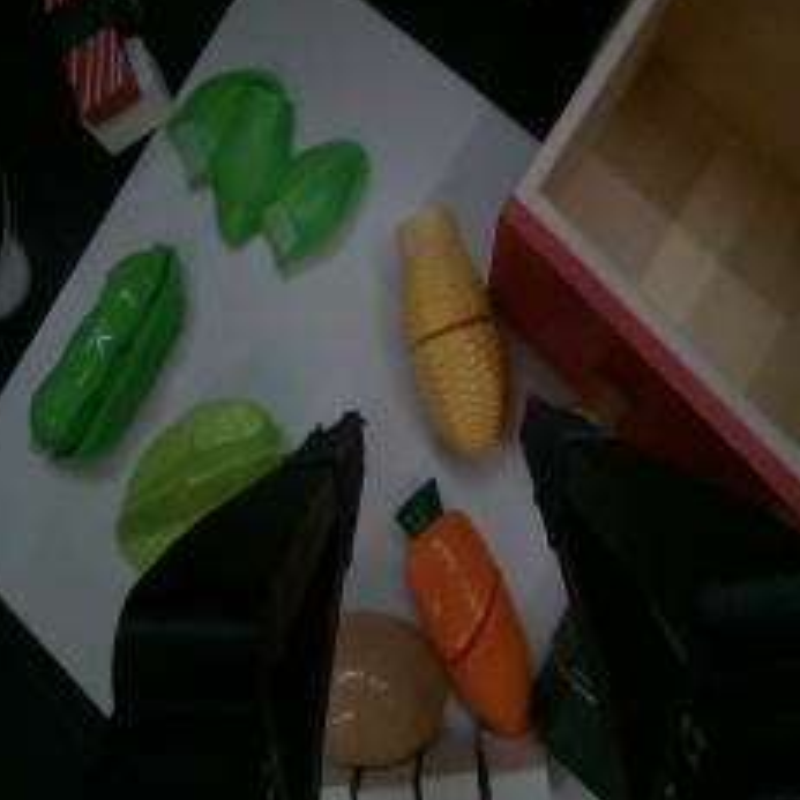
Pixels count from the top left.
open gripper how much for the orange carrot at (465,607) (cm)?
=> approximately 3.1 cm
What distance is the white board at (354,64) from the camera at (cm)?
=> approximately 27.3 cm
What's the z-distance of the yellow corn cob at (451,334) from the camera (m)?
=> approximately 0.213 m
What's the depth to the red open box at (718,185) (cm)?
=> approximately 24.7 cm
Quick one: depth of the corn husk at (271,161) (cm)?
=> approximately 25.6 cm
